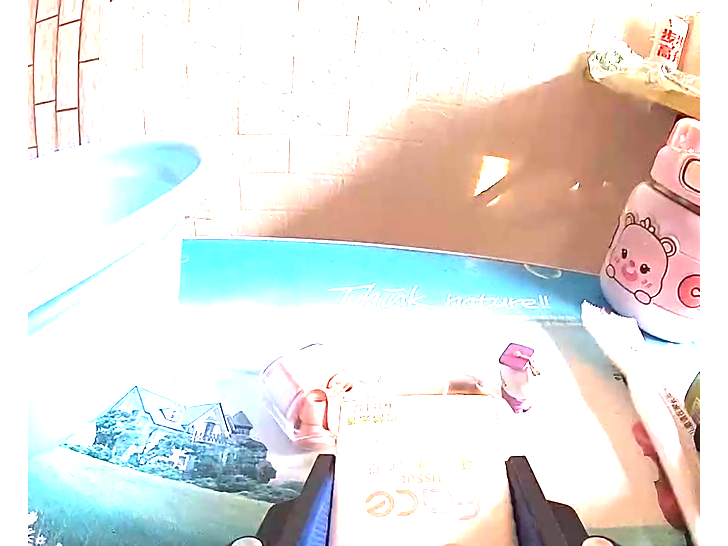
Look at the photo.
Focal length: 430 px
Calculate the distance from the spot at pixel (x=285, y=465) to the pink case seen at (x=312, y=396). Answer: 1.2 inches
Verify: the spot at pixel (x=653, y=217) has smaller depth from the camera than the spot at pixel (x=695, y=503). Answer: no
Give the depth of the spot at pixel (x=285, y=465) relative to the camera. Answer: 6.3 inches
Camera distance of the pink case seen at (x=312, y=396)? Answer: 6.4 inches
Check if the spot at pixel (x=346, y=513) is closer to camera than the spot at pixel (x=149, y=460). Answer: yes
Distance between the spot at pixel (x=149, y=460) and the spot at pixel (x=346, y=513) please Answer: 4.4 inches
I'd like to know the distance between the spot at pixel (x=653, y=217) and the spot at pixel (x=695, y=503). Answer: 7.5 inches
